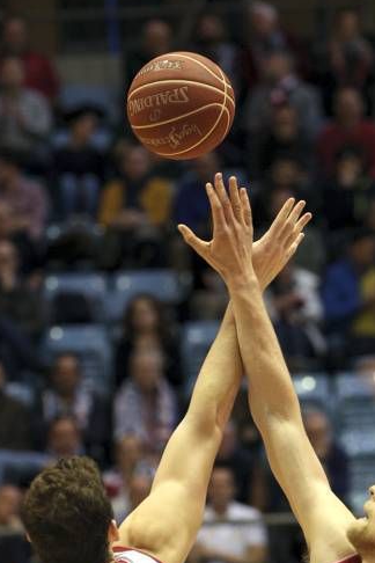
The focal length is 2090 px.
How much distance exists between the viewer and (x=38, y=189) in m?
16.8

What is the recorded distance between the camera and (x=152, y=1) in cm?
2239

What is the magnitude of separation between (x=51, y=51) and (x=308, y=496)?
16.0 m

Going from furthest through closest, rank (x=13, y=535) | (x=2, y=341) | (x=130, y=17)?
1. (x=130, y=17)
2. (x=2, y=341)
3. (x=13, y=535)

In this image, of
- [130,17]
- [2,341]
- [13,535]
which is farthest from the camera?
[130,17]

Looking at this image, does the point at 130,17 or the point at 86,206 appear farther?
the point at 130,17

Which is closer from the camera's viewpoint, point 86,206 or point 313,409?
point 313,409

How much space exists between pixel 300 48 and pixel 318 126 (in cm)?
143

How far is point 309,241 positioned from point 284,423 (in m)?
10.4

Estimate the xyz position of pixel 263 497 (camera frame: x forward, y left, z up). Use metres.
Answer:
(13.34, -0.48, -1.38)

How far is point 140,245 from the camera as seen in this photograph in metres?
16.3

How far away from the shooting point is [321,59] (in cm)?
1829

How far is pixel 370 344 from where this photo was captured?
49.6ft

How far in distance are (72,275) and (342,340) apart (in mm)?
2261

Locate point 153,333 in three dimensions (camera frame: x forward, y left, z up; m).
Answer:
(14.69, 0.24, -0.36)

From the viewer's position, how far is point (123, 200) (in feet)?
55.2

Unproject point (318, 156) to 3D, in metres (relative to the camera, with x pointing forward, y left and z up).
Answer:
(17.13, -1.07, 1.01)

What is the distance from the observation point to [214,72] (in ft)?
22.7

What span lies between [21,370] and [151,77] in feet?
27.8

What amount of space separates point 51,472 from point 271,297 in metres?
10.5

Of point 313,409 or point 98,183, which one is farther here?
point 98,183

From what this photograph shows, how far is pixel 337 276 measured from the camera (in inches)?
614

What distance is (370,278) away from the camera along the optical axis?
15546 mm
